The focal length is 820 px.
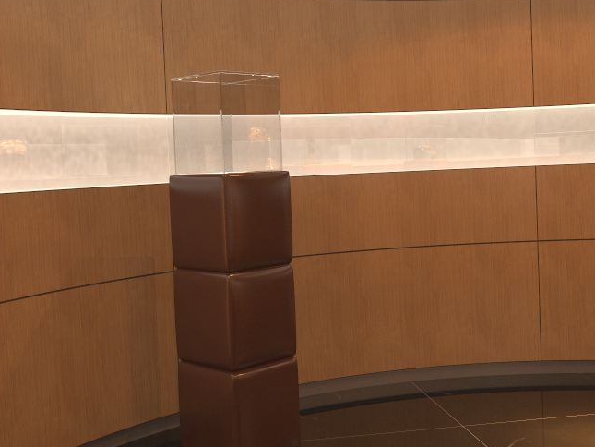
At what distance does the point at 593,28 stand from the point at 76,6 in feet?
11.2

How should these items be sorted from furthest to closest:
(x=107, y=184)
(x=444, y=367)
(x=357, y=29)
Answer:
(x=444, y=367)
(x=357, y=29)
(x=107, y=184)

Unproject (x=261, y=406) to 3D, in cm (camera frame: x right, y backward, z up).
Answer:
(-18, -413, -92)

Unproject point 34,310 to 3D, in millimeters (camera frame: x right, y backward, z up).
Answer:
(-1305, -4054, -432)

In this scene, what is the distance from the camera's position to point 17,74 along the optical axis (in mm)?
3946

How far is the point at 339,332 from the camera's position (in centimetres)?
545

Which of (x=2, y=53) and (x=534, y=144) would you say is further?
(x=534, y=144)

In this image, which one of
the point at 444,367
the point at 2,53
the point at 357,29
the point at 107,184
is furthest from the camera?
the point at 444,367

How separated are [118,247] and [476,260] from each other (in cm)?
250

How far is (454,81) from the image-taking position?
5.55m

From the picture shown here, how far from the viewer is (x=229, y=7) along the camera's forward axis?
4.97 meters

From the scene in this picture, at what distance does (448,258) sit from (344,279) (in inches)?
29.9

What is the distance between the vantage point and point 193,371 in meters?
4.23

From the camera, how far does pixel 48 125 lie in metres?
4.12

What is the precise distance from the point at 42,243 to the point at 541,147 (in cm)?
337

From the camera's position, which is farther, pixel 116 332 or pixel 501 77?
pixel 501 77

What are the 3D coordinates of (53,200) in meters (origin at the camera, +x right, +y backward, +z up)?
(-1.24, -4.15, 0.12)

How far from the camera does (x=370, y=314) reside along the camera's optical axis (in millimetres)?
5527

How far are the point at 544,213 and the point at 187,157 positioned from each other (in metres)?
2.70

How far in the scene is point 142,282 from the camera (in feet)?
15.2

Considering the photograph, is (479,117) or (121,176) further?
(479,117)

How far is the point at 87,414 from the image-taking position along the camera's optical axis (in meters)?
4.36

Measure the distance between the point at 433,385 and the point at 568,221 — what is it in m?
1.45
